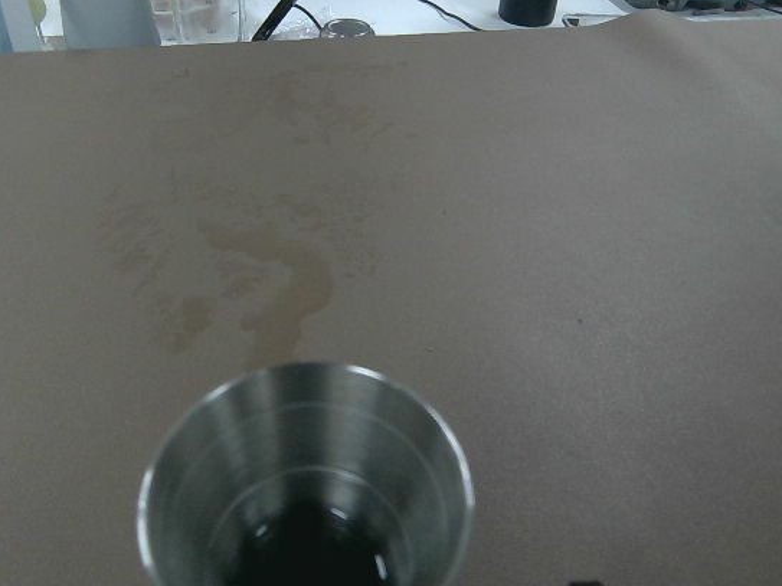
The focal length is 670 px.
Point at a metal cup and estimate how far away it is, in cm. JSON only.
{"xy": [311, 471], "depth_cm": 20.2}
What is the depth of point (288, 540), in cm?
20.4
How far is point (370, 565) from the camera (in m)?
0.202
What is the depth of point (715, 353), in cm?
27.9
